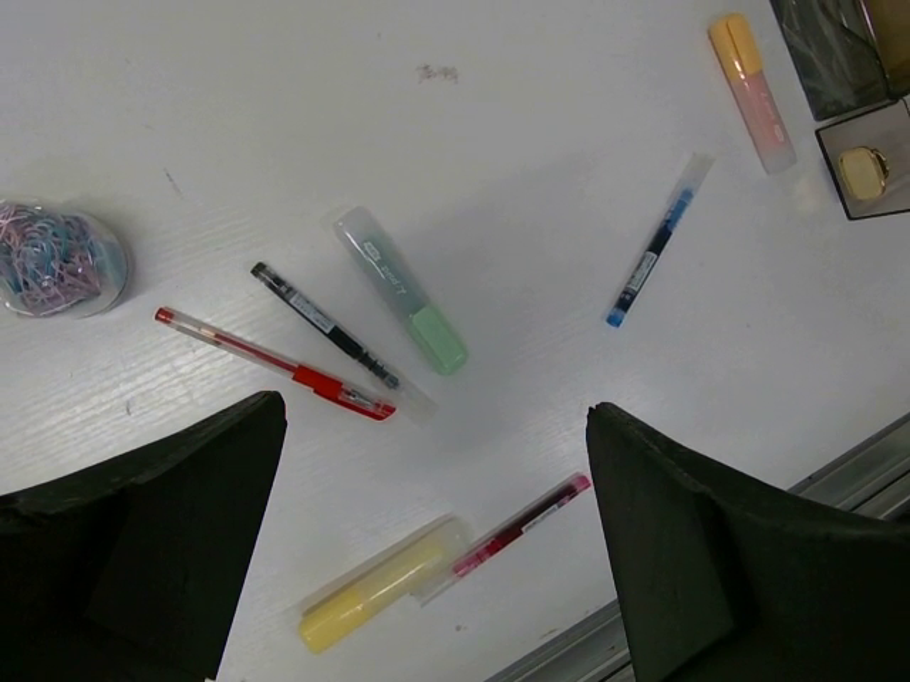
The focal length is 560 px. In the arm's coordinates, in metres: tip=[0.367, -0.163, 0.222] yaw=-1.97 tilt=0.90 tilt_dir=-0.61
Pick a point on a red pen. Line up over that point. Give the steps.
Red pen: at (327, 387)
Where the gripper would land: (361, 369)
Error right in the image ≈ -0.021 m
Error up in the image ≈ -0.010 m
Image right, in the arm's axes = (cos(yaw), sin(yaw)) = (cos(-1.97), sin(-1.97)) = (-0.389, -0.921)
Image up, in the arm's axes = (-sin(yaw), cos(yaw)) = (0.921, -0.389)
Move = error right × image right + error up × image up = -0.021 × (-0.389, -0.921) + (-0.010) × (0.921, -0.389) = (-0.001, 0.023) m
Goal = tip + move = (0.367, -0.163) + (-0.001, 0.023) = (0.366, -0.140) m
Length of the move = √((-0.001)² + 0.023²) = 0.023 m
Lined up already (within 0.02 m)? 0.023 ≥ 0.02, so no
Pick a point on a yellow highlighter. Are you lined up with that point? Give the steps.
Yellow highlighter: at (339, 614)
Where the gripper would land: (361, 369)
Error right in the image ≈ -0.014 m
Error up in the image ≈ -0.151 m
Image right, in the arm's axes = (cos(yaw), sin(yaw)) = (cos(-1.97), sin(-1.97)) = (-0.389, -0.921)
Image up, in the arm's axes = (-sin(yaw), cos(yaw)) = (0.921, -0.389)
Move = error right × image right + error up × image up = -0.014 × (-0.389, -0.921) + (-0.151) × (0.921, -0.389) = (-0.134, 0.072) m
Goal = tip + move = (0.367, -0.163) + (-0.134, 0.072) = (0.233, -0.091) m
Length of the move = √((-0.134)² + 0.072²) = 0.152 m
Lined up (within 0.02 m)? 0.152 ≥ 0.02, so no
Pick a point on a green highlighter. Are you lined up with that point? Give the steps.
Green highlighter: at (359, 230)
Where the gripper would land: (361, 369)
Error right in the image ≈ -0.003 m
Error up in the image ≈ 0.084 m
Image right, in the arm's axes = (cos(yaw), sin(yaw)) = (cos(-1.97), sin(-1.97)) = (-0.389, -0.921)
Image up, in the arm's axes = (-sin(yaw), cos(yaw)) = (0.921, -0.389)
Move = error right × image right + error up × image up = -0.003 × (-0.389, -0.921) + 0.084 × (0.921, -0.389) = (0.079, -0.030) m
Goal = tip + move = (0.367, -0.163) + (0.079, -0.030) = (0.446, -0.193) m
Length of the move = √(0.079² + (-0.030)²) = 0.085 m
Lined up (within 0.02 m)? 0.085 ≥ 0.02, so no
